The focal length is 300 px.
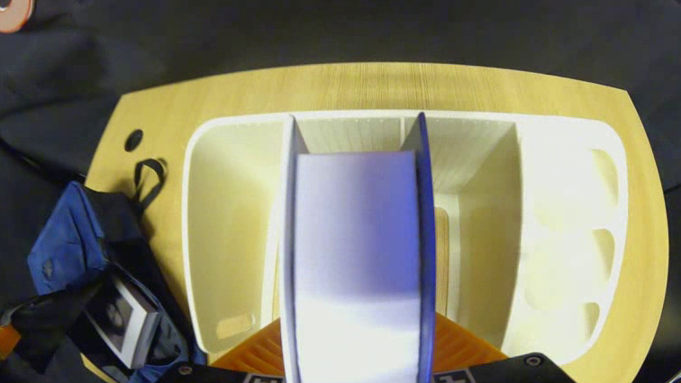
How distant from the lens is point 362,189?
0.287ft

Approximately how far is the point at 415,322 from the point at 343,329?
0.02 m

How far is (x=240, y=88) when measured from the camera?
46.1 centimetres

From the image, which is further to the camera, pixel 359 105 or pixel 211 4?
pixel 359 105

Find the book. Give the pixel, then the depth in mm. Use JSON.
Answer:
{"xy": [356, 300], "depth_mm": 78}

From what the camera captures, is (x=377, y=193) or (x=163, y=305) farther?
(x=163, y=305)

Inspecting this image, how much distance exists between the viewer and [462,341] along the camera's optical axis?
92mm

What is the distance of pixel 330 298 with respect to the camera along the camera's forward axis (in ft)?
0.26

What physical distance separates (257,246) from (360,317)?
29.0cm

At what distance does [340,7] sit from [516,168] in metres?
0.26

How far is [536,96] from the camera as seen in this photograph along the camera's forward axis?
35.5cm

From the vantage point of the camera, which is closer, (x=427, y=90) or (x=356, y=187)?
(x=356, y=187)

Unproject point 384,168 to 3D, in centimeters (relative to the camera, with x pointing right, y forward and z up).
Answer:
(1.4, 8.9, 0.8)

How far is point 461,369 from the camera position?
2.74 inches

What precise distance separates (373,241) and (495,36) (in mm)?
360

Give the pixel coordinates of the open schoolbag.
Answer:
(62, 255)

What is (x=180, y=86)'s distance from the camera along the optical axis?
485 mm

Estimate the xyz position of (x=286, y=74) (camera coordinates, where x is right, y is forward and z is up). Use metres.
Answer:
(-0.094, 0.449, 0.227)

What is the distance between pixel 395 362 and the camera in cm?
7.1
